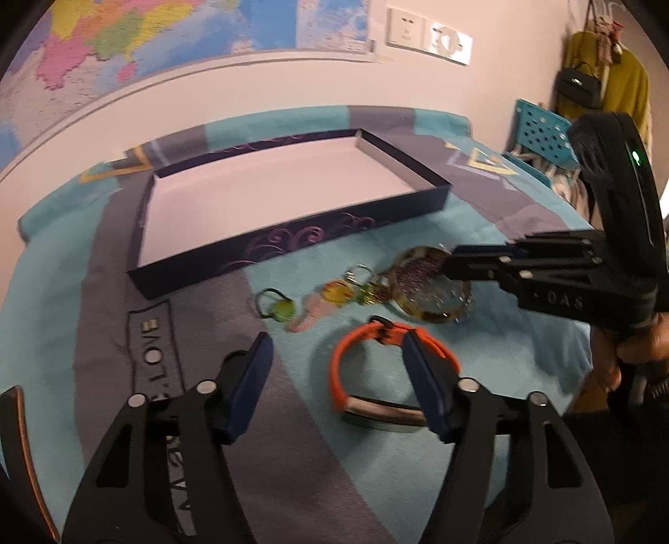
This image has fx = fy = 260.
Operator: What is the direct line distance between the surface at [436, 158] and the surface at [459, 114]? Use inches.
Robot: 13.7 in
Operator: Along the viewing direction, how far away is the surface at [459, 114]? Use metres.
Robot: 0.539 m
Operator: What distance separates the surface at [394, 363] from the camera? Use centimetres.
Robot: 14.5 cm
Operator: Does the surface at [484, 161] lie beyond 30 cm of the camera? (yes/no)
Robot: Yes
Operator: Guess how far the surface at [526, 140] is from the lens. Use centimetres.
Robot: 63.0 cm
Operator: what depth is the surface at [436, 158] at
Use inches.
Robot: 14.0 in
